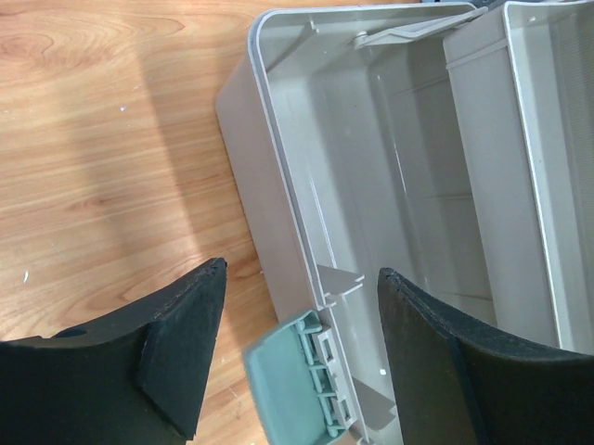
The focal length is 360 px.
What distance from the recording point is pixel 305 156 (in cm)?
32.8

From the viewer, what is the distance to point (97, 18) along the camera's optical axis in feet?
0.794

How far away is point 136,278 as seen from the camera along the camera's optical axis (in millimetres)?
258

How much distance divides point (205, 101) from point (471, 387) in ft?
0.894

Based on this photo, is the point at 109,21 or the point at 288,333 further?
the point at 109,21

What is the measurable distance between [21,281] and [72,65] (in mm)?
143

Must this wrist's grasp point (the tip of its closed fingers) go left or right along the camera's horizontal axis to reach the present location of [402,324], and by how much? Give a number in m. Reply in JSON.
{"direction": "right", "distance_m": 0.031}

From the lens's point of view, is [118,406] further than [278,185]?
No

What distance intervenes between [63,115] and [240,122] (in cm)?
11.6

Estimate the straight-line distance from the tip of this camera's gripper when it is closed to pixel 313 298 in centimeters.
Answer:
6.7

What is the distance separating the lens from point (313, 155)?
1.089 feet

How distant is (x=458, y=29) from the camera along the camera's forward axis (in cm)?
24.2

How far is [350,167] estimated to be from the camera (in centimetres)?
35.5

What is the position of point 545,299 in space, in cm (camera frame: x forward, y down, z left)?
(24.6, 5.1, -16.7)

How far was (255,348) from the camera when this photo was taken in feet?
0.648

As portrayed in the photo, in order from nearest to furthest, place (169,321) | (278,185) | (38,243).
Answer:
(169,321)
(278,185)
(38,243)

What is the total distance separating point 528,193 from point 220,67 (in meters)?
0.243

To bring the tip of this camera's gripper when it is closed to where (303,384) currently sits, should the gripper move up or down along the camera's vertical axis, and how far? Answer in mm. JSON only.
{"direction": "down", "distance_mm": 79}

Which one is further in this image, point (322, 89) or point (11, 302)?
point (322, 89)

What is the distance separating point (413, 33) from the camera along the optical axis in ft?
0.800

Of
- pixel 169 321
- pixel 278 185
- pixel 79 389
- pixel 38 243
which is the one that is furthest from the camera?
pixel 38 243

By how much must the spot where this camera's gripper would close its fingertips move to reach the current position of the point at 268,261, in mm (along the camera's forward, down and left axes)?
(132, 9, 26)

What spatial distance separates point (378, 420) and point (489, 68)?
0.241 meters

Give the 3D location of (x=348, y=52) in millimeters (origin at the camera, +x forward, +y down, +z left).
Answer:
(291, -140, -37)

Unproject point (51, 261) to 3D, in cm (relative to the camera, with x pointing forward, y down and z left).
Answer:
(23.1, 2.3, 16.2)

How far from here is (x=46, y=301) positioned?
23.0 centimetres

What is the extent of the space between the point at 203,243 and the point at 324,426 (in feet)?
0.513
